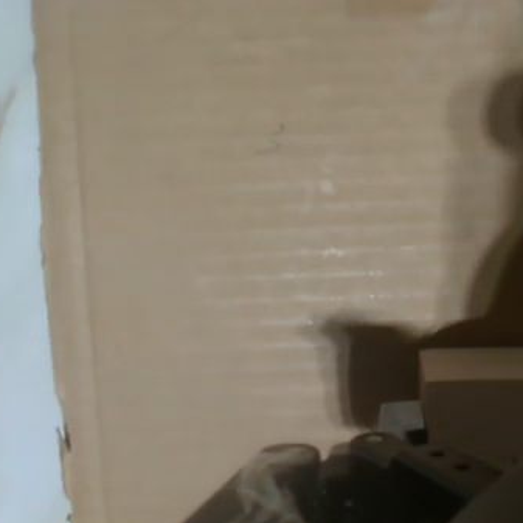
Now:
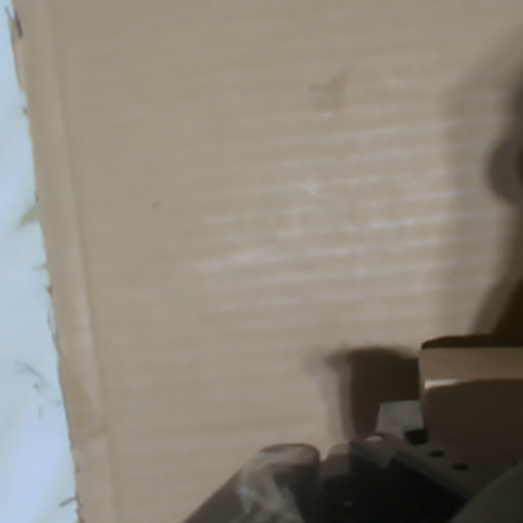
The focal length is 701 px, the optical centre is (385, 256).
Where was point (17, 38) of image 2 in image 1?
[65, 449]
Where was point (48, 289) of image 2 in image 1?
out of view
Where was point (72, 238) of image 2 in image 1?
out of view
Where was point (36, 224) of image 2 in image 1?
out of view
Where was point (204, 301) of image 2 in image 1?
out of view
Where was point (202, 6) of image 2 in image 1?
[246, 436]
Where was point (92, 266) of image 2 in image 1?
out of view
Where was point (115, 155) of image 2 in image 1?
out of view
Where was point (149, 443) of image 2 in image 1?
out of view
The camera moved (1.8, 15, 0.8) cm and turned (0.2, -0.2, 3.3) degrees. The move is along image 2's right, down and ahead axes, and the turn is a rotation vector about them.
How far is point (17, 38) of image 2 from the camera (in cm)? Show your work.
Match in image 1: (65, 449)
Lens distortion: small
With the camera's turn undone = (65, 449) rotated by (-0.2, 0.2, -3.3) degrees = (79, 469)
Disparity in y = 469 - 38 = 431 px
Pixels from centre = 469 - 256 = 213 px
Depth = (focal length * move down - pixels from centre * move ahead) / disparity = (701 * 15 - 213 * 0.8) / 431 = (10515 - 170.4) / 431 = 10344.6 / 431 = 24.0 cm
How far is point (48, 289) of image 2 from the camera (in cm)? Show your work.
Match in image 1: out of view, so can't triangulate
Estimated depth ≈ 24.8 cm
